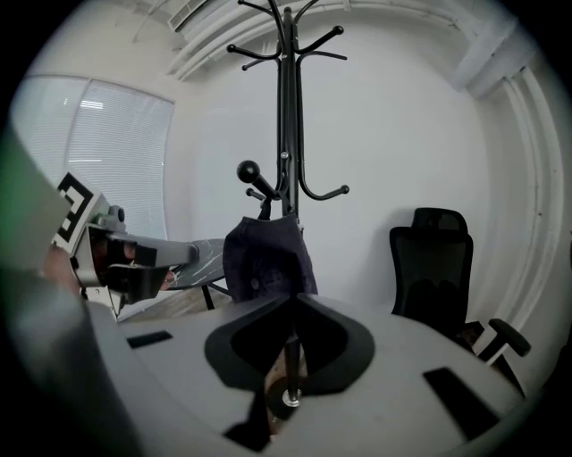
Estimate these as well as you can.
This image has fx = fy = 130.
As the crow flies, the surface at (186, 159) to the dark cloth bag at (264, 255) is 181.8cm.
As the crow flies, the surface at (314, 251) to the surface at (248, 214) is 58.0cm.
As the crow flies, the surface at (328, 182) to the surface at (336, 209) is 17.2cm.
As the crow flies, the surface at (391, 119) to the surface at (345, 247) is 86.7cm.
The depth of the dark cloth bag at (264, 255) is 14.9cm.
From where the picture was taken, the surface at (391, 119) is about 56.4cm away.
